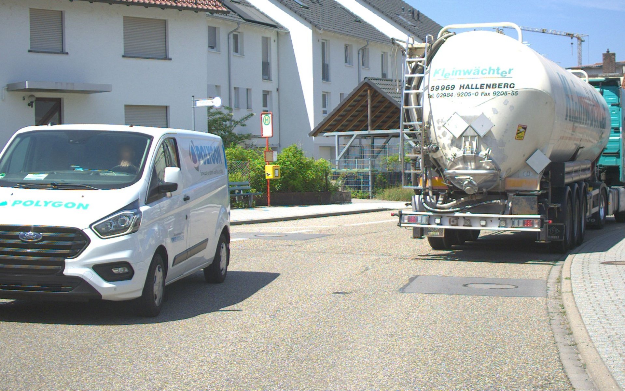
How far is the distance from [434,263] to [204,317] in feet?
23.4

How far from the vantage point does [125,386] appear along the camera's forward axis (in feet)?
25.4

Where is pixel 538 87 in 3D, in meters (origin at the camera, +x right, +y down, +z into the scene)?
(3.56, -1.61, 17.41)

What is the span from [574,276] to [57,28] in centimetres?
2220

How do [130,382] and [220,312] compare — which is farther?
[220,312]

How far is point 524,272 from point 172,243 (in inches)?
270

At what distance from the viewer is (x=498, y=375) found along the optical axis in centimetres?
847

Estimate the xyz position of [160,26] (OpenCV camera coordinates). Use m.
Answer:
(-4.80, -5.26, 35.81)

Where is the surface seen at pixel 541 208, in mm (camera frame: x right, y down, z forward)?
(3607, 261, 17409)

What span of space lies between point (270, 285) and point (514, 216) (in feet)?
16.2

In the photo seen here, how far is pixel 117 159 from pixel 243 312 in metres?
2.48

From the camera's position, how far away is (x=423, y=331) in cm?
1059

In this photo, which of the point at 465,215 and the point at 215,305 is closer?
the point at 215,305

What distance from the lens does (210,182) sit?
43.6 ft

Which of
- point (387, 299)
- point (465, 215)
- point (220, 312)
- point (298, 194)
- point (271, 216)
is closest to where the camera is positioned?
point (220, 312)

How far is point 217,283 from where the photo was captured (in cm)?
1459

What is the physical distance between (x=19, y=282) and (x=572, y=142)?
38.7ft

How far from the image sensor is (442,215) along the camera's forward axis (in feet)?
57.8

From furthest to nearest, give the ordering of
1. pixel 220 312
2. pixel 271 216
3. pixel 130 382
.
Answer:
pixel 271 216 > pixel 220 312 > pixel 130 382

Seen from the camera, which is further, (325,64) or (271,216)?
(325,64)

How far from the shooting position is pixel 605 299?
41.9ft

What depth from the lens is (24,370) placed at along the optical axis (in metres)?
8.20

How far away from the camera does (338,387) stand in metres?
7.84
